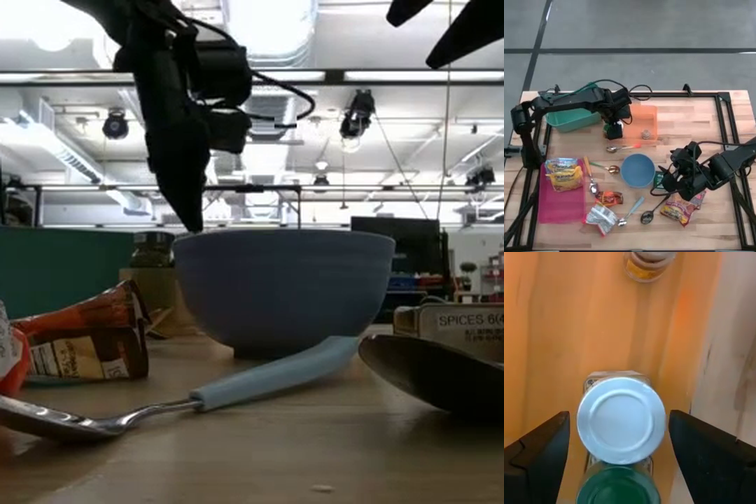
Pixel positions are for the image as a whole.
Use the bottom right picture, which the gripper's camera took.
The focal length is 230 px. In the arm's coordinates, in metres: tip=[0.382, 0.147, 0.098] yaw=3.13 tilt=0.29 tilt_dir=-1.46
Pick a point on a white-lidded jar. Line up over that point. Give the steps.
White-lidded jar: pixel (622, 418)
Where the gripper would land: (620, 419)
Gap right in the image ≈ 0.001 m
Gap up in the image ≈ 0.000 m
Image right, in the arm's axes = (cos(yaw), sin(yaw)) = (cos(3.13), sin(3.13)) = (-1.000, 0.012)
Image up, in the arm's axes = (-sin(yaw), cos(yaw)) = (-0.012, -1.000)
Move = gap right · image right + gap up · image up = 0.001 · (-1.000, 0.012) + 0.000 · (-0.012, -1.000) = (-0.001, 0.000) m
New position = tip + move = (0.382, 0.147) + (-0.001, 0.000) = (0.381, 0.147) m
Length of the move = √((-0.001)² + 0.000²) = 0.001 m
Lined up to begin with (within 0.02 m)? 0.001 < 0.02, so yes
